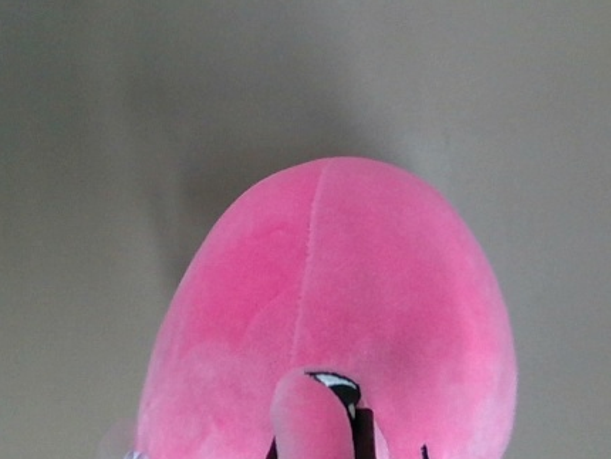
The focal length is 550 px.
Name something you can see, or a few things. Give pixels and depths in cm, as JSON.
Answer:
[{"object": "pink plush toy", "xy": [333, 306], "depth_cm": 19.9}]

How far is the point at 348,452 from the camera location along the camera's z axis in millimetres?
125

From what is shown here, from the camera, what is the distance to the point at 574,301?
0.333 metres

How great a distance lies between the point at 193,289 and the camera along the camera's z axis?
0.216 metres

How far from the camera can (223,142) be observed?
1.132 feet

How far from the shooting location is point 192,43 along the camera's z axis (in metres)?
0.344

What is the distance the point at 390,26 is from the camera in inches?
13.19

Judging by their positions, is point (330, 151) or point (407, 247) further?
point (330, 151)

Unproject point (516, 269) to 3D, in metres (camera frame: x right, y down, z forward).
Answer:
(0.133, 0.025, 0.335)

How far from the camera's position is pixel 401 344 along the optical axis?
0.199m

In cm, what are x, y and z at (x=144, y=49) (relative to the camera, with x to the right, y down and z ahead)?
(-9.7, -10.9, 34.6)

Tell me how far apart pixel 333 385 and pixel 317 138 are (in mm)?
214

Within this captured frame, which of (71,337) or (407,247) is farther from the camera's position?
(71,337)

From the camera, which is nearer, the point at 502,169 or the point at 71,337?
the point at 502,169

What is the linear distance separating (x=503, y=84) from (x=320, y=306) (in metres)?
0.213

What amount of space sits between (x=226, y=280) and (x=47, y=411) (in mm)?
219

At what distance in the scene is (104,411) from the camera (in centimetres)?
35.6

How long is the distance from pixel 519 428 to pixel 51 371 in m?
0.297
